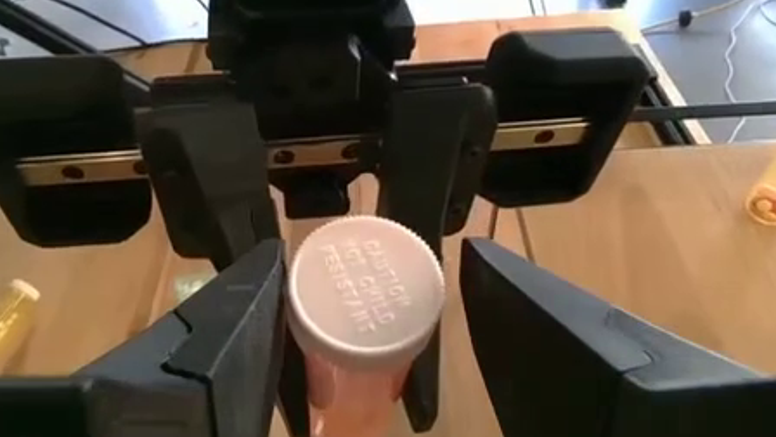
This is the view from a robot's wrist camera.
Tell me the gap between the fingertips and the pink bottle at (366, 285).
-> 0.018 m
